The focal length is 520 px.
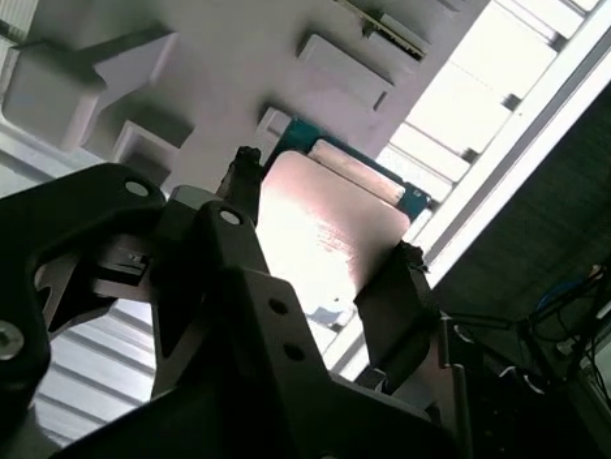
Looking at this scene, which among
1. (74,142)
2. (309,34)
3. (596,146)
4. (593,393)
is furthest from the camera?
(596,146)

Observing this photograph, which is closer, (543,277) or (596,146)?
(596,146)

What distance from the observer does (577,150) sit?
3.910 feet

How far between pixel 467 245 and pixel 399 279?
0.791ft

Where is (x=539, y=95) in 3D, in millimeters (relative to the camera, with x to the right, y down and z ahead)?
(142, -81, 323)

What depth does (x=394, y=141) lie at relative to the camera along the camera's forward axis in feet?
1.101

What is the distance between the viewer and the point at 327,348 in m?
0.409

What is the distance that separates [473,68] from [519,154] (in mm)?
65

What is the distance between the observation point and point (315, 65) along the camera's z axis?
29.8 cm

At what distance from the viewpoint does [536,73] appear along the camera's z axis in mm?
318

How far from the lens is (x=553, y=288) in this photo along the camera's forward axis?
1.337 meters

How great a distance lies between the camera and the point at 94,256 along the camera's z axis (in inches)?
3.86

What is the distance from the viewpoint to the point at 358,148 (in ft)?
1.087

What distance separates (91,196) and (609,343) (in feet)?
4.612

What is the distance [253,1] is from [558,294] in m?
1.261

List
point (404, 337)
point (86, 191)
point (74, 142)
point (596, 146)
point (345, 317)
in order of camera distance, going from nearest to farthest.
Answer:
1. point (86, 191)
2. point (404, 337)
3. point (74, 142)
4. point (345, 317)
5. point (596, 146)

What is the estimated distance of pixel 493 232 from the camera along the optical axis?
128.7cm

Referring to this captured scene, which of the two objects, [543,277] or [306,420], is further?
[543,277]

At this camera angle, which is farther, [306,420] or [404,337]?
[404,337]

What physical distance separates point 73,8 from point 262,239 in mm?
236

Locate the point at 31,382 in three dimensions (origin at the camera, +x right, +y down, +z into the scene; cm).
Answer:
(-3.3, 1.9, 6.0)

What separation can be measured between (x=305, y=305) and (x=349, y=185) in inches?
1.58

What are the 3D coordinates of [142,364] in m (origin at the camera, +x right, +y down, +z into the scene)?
(-0.136, 0.112, 0.419)
